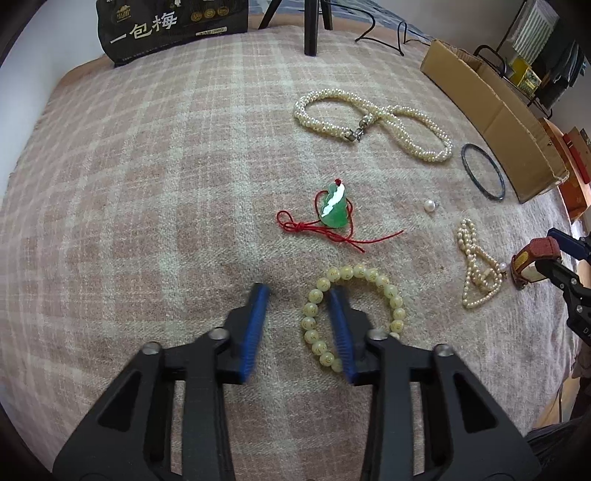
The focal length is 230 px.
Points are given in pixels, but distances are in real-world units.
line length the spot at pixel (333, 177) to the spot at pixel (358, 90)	123 mm
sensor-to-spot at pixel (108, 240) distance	114 mm
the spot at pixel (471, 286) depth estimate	129 mm
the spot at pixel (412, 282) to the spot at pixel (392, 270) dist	16 mm
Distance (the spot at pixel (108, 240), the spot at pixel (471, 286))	258 mm
